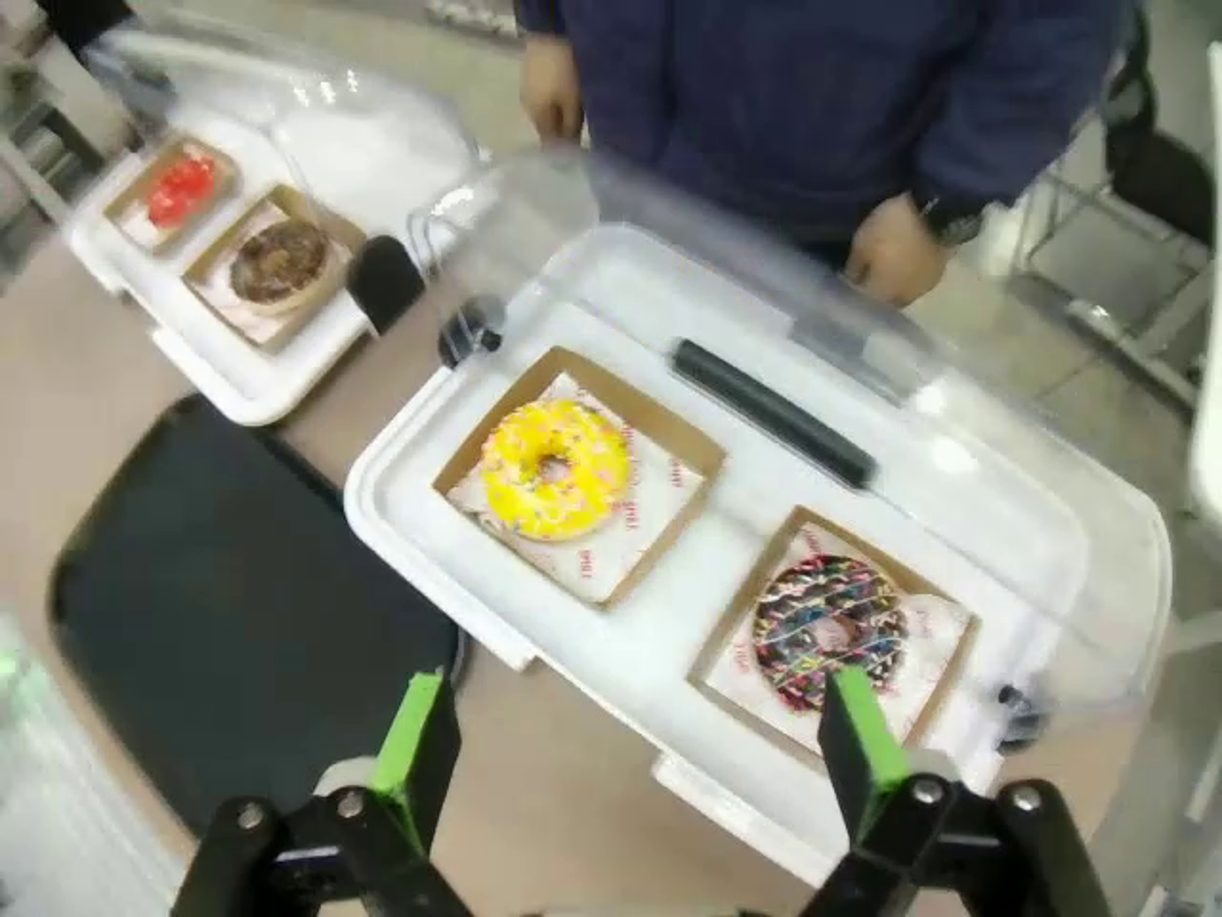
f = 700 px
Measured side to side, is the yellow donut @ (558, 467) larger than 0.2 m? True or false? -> False
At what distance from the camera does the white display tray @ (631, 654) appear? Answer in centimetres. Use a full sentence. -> The distance from the camera to the white display tray @ (631, 654) is 39.0 cm.
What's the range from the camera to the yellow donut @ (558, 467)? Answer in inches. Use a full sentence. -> The yellow donut @ (558, 467) sits 16.1 in from the camera.
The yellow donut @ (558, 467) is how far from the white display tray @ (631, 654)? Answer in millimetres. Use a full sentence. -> A straight line from the white display tray @ (631, 654) to the yellow donut @ (558, 467) would be 117 mm long.
